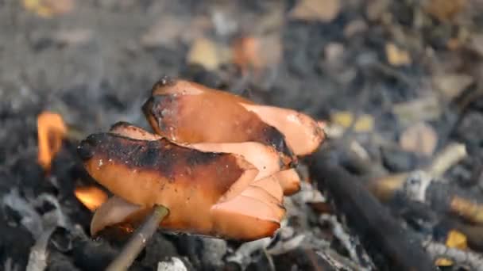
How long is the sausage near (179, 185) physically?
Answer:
0.085m
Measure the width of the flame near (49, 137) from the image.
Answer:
0.013m
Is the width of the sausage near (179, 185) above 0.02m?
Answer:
yes
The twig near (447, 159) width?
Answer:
0.010m
